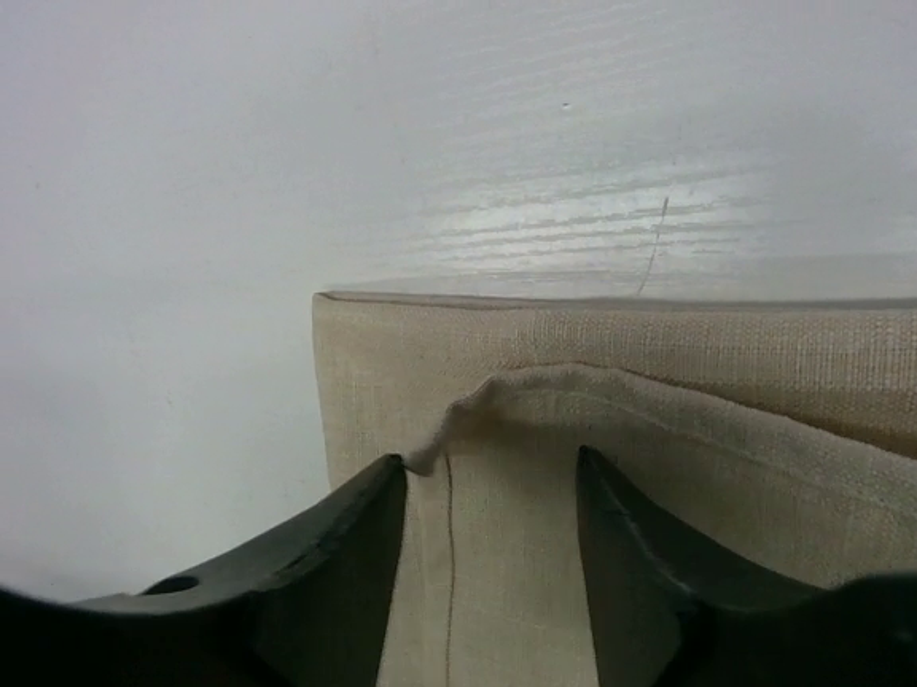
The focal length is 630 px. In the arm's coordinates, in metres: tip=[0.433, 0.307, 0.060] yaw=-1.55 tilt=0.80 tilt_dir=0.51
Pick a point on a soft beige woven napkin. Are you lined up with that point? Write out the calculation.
Soft beige woven napkin: at (836, 444)
Going straight down, the gripper lands at: (518, 450)
Offset right in the image ≈ 0.072 m
Offset up in the image ≈ 0.011 m
Image right, in the arm's axes = (cos(yaw), sin(yaw)) = (cos(-1.55), sin(-1.55)) = (0.021, -1.000)
Image up, in the arm's axes = (-sin(yaw), cos(yaw)) = (1.000, 0.021)
Move = offset right * image right + offset up * image up = 0.072 * (0.021, -1.000) + 0.011 * (1.000, 0.021) = (0.013, -0.072) m
New position = tip + move = (0.433, 0.307) + (0.013, -0.072) = (0.446, 0.235) m
Length of the move = sqrt(0.013^2 + (-0.072)^2) = 0.073 m
Lined up (within 0.02 m)? 0.073 >= 0.02, so no
